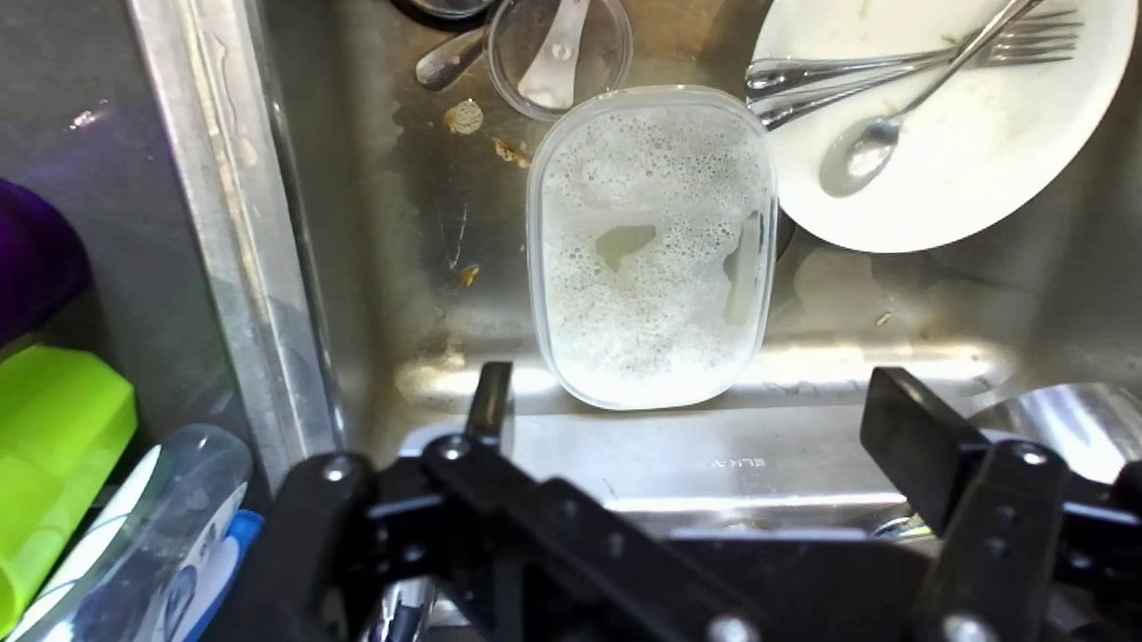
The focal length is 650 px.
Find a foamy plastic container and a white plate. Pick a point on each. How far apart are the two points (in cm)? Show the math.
Foamy plastic container: pixel (657, 294), depth ≈ 42.1 cm
White plate: pixel (945, 177), depth ≈ 42.7 cm
Gap in the image plane ≈ 20.4 cm
Depth gap = 42.7 - 42.1 = 0.6 cm
Straight-line distance = √(gap in the image plane² + depth gap²) = √(20.4² + 0.6²) = 20.4 cm
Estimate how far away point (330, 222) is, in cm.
34.1
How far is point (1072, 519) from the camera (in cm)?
11.1
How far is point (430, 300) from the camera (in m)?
0.467
